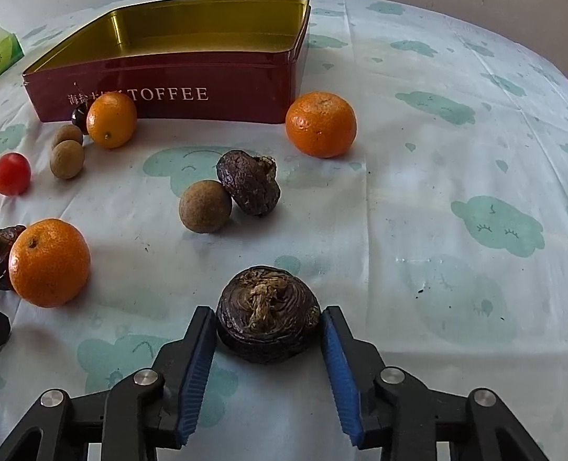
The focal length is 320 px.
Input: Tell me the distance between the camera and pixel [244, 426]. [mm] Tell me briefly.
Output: Pixel [244, 426] has a depth from the camera of 102 millimetres.
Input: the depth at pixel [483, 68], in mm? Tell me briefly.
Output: The picture puts pixel [483, 68] at a depth of 312 millimetres.
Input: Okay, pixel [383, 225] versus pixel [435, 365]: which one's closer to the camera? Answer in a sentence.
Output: Of pixel [383, 225] and pixel [435, 365], nearest the camera position is pixel [435, 365].
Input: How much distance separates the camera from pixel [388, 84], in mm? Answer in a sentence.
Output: The distance between the camera and pixel [388, 84] comes out to 250 millimetres.
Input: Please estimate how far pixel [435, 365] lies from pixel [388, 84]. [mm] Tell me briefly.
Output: The straight-line distance between pixel [435, 365] and pixel [388, 84] is 229 millimetres.
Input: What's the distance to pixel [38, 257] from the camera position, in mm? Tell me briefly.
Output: Measured from the camera, pixel [38, 257] is 107 millimetres away.
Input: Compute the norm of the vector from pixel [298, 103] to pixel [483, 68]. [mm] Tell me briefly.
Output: Going straight from pixel [298, 103] to pixel [483, 68] covers 311 millimetres.
